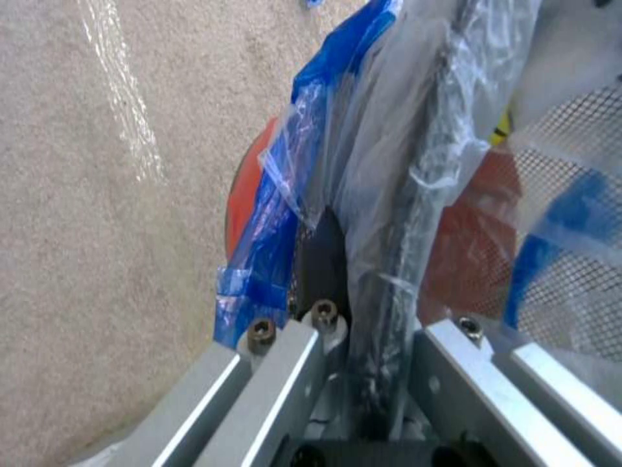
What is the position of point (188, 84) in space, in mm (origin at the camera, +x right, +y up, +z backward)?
(-183, 165, -471)

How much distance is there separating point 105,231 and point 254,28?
1.118 ft

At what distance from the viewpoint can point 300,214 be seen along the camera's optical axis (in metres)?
0.138

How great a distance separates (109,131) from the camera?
40.6 cm

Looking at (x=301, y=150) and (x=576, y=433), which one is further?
(x=301, y=150)

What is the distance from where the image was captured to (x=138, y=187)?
42.8 centimetres

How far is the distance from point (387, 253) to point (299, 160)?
6.8 cm

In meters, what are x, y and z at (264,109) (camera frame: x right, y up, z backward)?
(-0.081, 0.161, -0.555)

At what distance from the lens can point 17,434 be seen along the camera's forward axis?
34.9cm

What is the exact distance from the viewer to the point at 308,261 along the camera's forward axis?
0.120 meters

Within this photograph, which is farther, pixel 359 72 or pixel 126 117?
pixel 126 117

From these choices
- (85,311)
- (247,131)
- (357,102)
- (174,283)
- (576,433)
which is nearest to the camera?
(576,433)

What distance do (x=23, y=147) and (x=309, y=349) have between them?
43.2 cm

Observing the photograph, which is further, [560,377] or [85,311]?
[85,311]

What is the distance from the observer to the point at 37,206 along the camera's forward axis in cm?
36.0

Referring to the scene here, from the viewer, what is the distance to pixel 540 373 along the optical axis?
0.072 meters

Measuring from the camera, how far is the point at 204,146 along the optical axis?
0.486 metres

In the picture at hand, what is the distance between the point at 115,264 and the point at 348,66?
0.393 metres

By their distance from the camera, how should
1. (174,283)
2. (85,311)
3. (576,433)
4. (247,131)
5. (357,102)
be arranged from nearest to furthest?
(576,433), (357,102), (85,311), (174,283), (247,131)

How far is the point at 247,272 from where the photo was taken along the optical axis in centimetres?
14.4

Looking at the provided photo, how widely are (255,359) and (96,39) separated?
1.474 ft

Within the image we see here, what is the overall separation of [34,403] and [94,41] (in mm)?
332

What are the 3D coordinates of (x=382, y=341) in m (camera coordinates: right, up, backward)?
(0.019, -0.022, -0.084)
